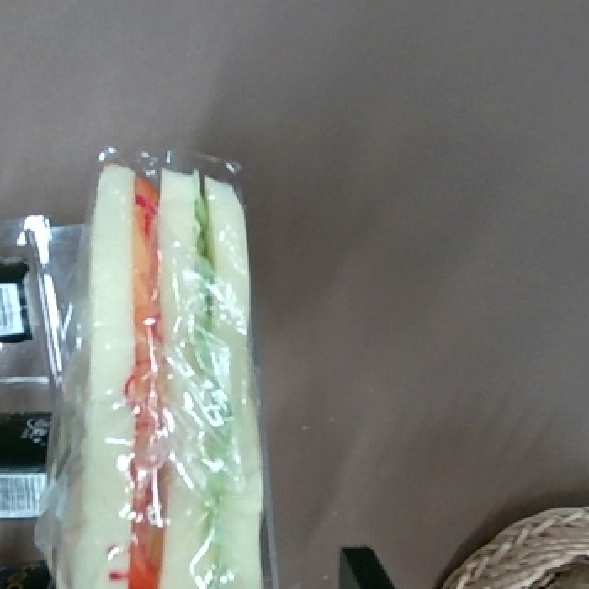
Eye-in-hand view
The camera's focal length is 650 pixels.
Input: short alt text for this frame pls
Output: Wrapped sandwich near a woven basket
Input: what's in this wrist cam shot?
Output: A sandwich in clear plastic wrap lies on a plain brownish surface, with clear plastic packaging with black labels to its left and the edge of a woven basket at bottom right.
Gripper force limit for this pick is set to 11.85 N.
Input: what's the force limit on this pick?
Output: 11.85 N
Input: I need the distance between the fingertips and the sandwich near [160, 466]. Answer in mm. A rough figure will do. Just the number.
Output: 21
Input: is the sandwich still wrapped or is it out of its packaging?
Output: It's still wrapped in clear plastic.
